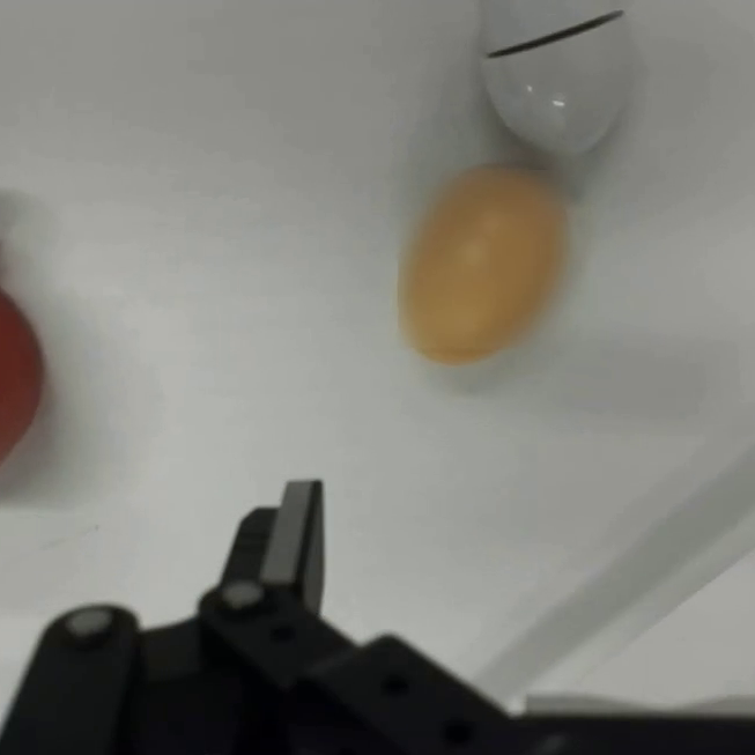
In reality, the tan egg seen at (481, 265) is 4.6 cm wide.
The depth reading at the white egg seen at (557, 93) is 22.6 cm.
